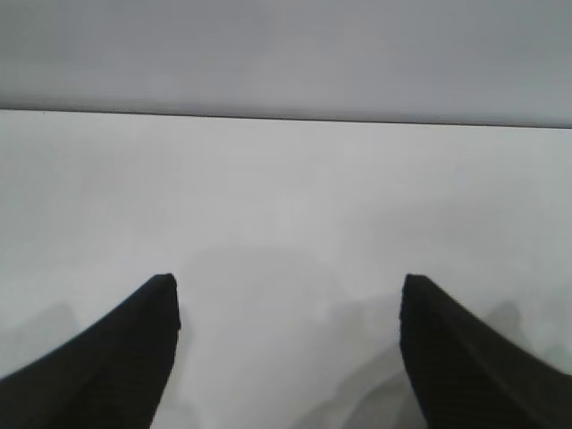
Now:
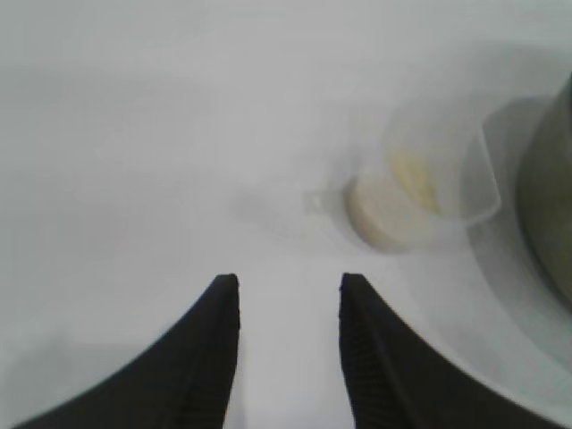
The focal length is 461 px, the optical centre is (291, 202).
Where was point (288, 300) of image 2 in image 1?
out of view
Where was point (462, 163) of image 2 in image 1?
out of view
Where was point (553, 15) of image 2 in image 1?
[380, 223]
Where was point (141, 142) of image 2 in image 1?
out of view
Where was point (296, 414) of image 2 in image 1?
out of view
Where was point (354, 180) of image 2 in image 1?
out of view
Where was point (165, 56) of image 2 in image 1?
out of view
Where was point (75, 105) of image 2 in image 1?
out of view
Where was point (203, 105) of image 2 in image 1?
out of view
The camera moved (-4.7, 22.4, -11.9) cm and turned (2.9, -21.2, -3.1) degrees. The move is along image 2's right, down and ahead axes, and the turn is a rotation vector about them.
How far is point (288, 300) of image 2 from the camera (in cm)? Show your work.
Match in image 1: out of view, so can't triangulate
Depth by eye ≈ 27.9 cm
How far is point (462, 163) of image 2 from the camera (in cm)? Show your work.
Match in image 1: out of view, so can't triangulate
Depth by eye ≈ 35.1 cm
